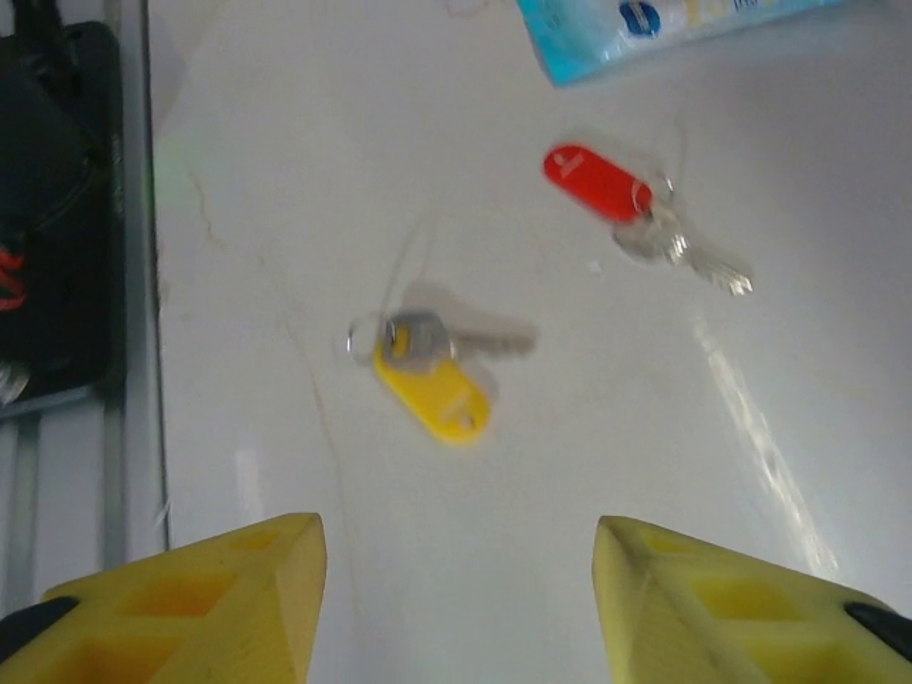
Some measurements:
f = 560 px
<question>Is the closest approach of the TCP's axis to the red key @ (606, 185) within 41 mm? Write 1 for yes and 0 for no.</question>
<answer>0</answer>
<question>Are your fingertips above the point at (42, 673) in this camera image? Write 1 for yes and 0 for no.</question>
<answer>1</answer>
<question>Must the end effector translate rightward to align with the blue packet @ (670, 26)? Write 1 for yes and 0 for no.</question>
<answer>1</answer>
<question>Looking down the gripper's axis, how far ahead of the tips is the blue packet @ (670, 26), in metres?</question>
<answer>0.221 m</answer>
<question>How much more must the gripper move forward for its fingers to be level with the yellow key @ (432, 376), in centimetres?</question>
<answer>9.8 cm</answer>
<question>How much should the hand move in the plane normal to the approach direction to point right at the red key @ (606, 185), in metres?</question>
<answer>right by 0.058 m, then up by 0.027 m</answer>
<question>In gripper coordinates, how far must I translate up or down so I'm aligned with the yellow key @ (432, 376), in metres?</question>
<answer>down by 0.025 m</answer>
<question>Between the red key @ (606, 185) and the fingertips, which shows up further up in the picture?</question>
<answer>the red key @ (606, 185)</answer>
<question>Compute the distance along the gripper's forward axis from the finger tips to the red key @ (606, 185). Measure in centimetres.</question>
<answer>16.0 cm</answer>
